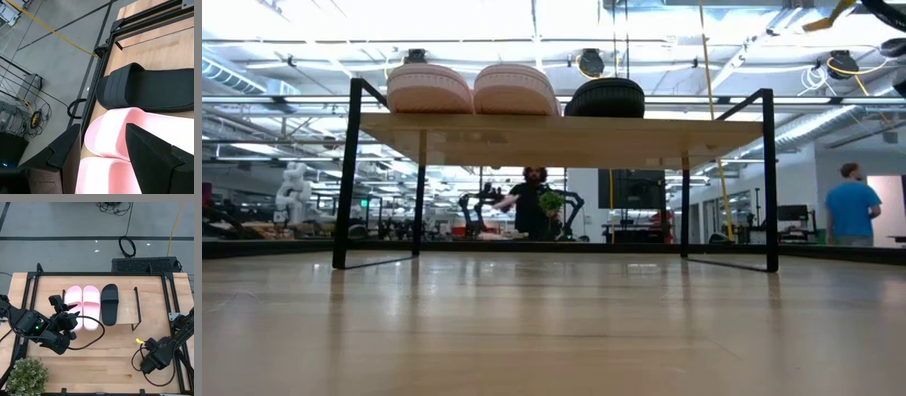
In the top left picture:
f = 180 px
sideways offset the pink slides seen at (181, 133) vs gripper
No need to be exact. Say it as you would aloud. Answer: Right by thirteen centimetres
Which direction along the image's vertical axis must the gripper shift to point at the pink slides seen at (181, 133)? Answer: Down
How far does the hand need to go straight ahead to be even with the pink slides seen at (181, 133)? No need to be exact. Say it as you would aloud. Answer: Thirteen centimetres
